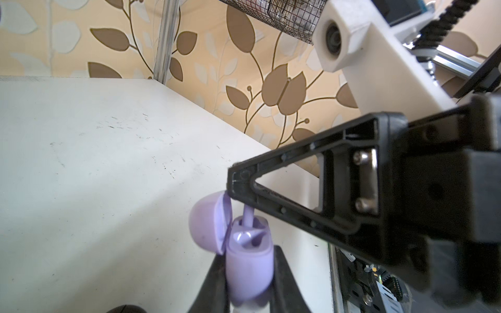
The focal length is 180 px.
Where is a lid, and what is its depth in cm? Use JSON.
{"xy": [207, 225], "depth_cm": 7.7}
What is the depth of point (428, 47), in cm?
10.3
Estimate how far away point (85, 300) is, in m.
0.16
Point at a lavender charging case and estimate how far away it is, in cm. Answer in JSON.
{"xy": [250, 276], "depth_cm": 6.6}
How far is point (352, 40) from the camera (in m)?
0.10
